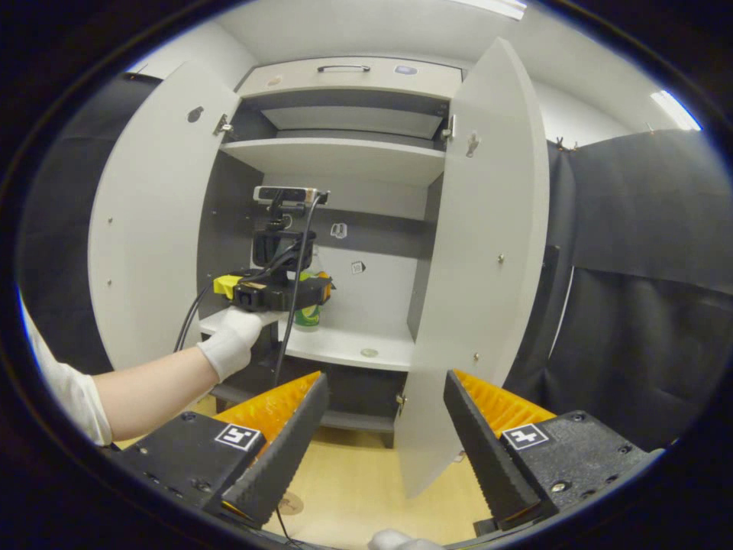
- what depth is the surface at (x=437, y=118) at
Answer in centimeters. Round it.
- 48 cm
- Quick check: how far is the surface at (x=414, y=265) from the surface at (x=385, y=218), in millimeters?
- 162 mm
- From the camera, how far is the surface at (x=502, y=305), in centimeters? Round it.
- 17 cm
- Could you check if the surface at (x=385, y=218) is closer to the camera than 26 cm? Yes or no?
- No
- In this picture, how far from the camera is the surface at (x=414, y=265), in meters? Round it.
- 0.65 m
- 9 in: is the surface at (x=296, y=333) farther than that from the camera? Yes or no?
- Yes
